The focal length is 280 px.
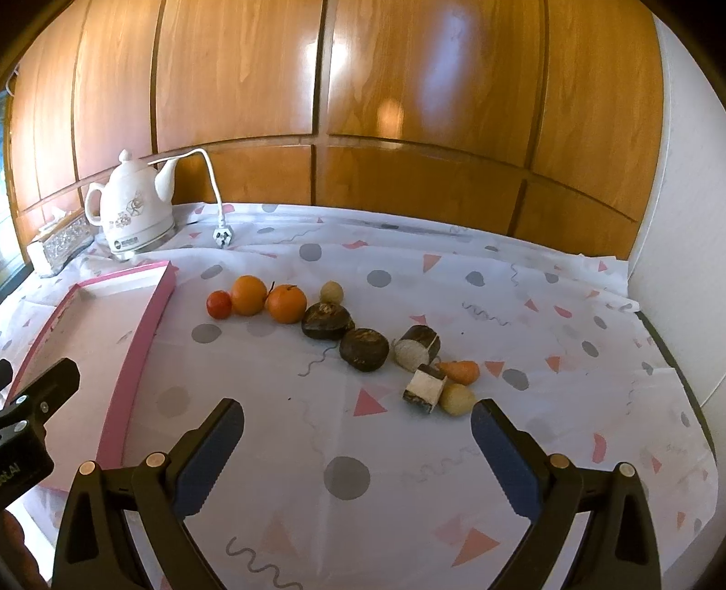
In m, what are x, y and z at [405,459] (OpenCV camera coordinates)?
(0.029, 0.110, 0.165)

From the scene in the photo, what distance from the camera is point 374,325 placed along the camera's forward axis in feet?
0.93

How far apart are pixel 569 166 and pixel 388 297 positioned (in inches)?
18.01

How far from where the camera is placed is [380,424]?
0.617 ft

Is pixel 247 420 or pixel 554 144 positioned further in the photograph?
pixel 554 144

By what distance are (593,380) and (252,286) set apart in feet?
1.28

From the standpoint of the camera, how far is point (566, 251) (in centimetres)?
48.7

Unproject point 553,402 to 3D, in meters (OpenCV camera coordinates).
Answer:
(0.183, 0.099, 0.210)

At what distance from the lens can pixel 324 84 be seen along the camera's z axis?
0.38m

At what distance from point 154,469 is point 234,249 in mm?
357

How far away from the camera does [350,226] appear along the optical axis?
461 mm

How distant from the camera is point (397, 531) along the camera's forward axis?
0.397ft

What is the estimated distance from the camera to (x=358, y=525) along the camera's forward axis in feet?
0.40

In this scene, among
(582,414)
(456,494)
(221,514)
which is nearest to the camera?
(221,514)

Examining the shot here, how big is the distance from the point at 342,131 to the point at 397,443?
45.9 centimetres

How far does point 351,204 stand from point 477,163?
0.24 meters

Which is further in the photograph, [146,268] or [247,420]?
[146,268]

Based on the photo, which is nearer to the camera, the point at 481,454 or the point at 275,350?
the point at 481,454

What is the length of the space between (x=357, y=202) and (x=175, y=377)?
0.41 m

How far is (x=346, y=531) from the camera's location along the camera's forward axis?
0.12 metres

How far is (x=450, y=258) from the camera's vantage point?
371 millimetres

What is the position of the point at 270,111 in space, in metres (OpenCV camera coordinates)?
(-0.159, -0.329, 0.402)

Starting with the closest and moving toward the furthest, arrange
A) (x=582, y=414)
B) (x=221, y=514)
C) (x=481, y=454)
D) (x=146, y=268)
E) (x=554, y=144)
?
1. (x=221, y=514)
2. (x=481, y=454)
3. (x=582, y=414)
4. (x=146, y=268)
5. (x=554, y=144)
